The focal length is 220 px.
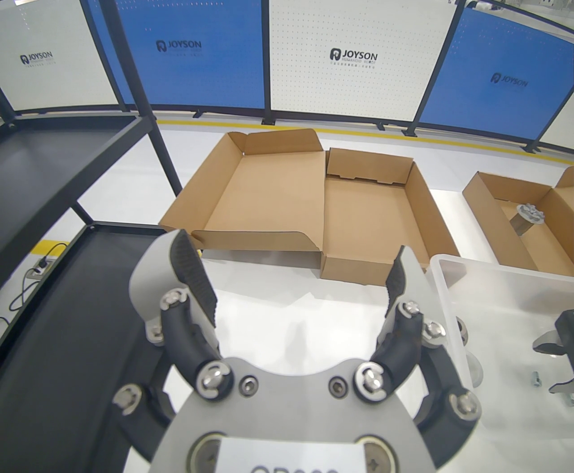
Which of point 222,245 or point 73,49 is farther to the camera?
point 73,49

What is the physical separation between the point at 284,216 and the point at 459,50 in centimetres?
229.6

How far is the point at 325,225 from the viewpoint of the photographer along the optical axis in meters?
0.45

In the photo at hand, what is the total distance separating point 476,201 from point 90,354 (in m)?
0.93

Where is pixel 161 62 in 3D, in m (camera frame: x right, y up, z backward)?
(-1.015, 1.443, -1.662)

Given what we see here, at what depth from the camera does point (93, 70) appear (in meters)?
1.56

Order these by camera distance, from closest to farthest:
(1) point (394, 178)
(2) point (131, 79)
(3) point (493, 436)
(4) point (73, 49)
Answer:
(3) point (493, 436) < (2) point (131, 79) < (1) point (394, 178) < (4) point (73, 49)

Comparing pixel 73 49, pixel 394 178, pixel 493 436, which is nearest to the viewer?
pixel 493 436

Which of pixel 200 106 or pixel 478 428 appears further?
pixel 200 106

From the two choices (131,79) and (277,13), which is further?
(277,13)

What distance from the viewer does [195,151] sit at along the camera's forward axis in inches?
66.35

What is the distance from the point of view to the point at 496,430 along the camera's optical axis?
0.23m

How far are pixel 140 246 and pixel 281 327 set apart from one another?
567 mm

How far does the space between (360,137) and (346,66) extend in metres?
0.60

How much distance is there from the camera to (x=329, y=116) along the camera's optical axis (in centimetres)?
207.5

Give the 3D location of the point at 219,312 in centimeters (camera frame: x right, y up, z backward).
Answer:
(-9.8, -11.3, -32.0)

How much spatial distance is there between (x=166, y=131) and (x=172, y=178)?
1799mm

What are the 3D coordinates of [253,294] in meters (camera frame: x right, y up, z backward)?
(-0.050, -0.090, -0.341)

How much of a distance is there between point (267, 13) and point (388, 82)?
3.647 ft

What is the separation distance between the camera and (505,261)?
0.38 meters

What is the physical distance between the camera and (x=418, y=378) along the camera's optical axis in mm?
267

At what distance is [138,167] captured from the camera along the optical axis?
57.97 inches

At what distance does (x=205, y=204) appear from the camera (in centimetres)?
39.6
